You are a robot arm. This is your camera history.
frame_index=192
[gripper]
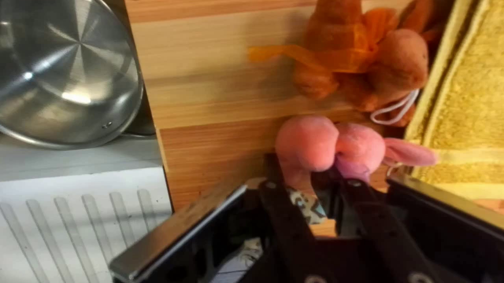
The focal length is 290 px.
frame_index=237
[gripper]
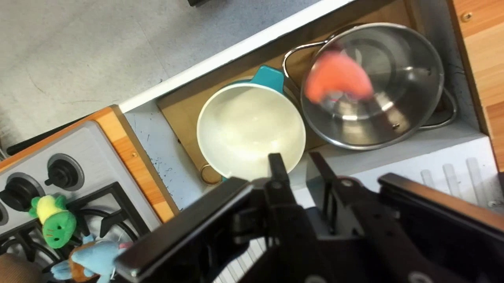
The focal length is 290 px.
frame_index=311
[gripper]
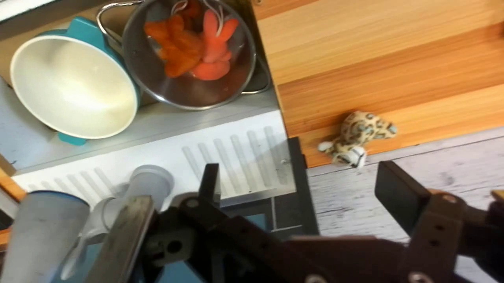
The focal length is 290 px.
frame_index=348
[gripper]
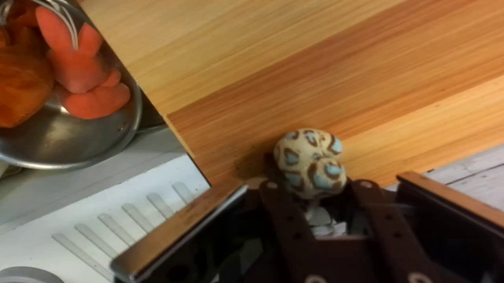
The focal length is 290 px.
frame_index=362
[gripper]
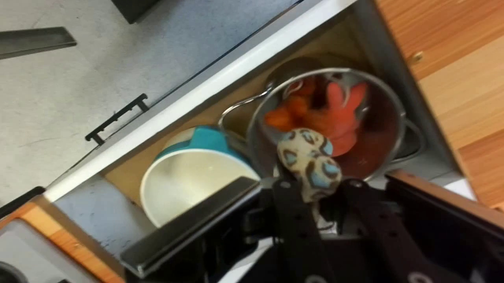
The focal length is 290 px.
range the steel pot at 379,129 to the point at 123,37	744 mm
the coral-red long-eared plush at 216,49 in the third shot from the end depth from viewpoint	309 mm
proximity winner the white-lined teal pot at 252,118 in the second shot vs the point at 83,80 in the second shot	the white-lined teal pot at 252,118 in the second shot
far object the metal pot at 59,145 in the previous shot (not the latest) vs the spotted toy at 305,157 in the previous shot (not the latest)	the metal pot
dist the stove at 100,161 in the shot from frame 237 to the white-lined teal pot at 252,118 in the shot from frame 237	189 mm
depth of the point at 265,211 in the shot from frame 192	111 mm
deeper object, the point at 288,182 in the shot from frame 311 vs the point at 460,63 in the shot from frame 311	the point at 288,182 in the shot from frame 311
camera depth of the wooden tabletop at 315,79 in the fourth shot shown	142 mm
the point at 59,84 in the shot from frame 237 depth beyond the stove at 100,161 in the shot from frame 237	693 mm
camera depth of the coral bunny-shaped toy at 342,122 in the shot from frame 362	265 mm
